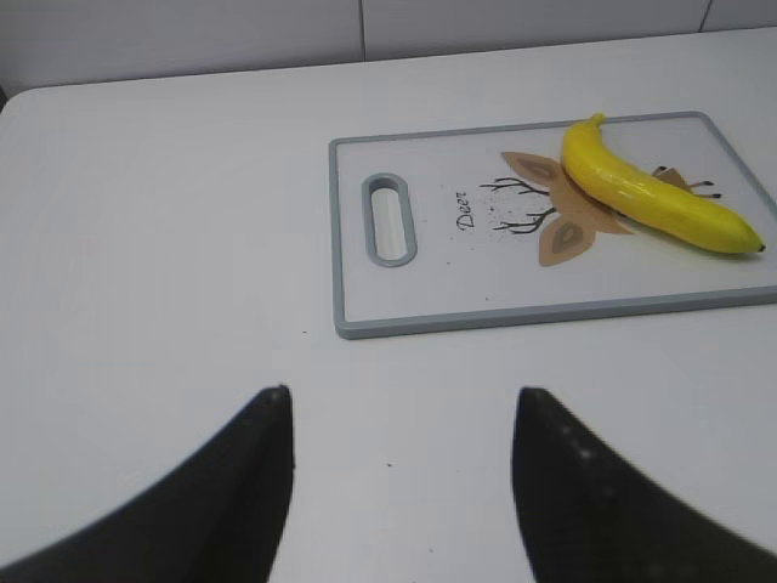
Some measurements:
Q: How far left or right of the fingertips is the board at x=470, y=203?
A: right by 0.063 m
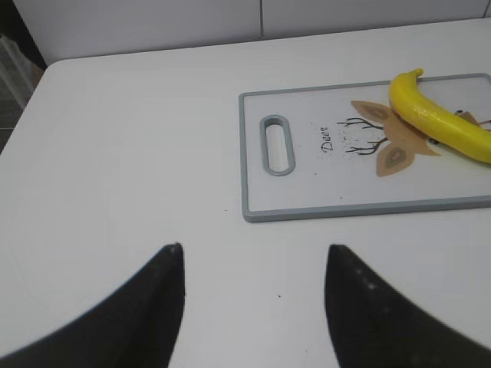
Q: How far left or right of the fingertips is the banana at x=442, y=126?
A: right by 0.226 m
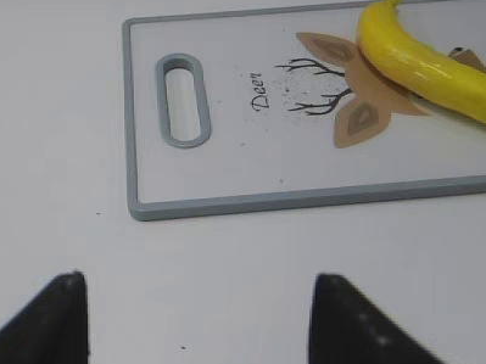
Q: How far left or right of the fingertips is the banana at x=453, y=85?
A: right by 0.197 m
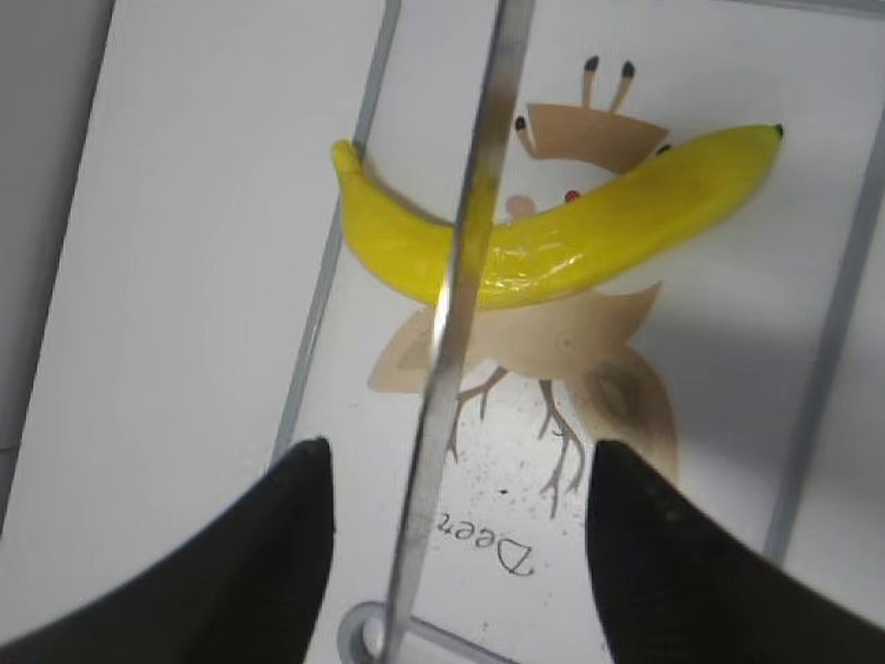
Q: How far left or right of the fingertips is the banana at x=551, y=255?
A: right by 0.038 m
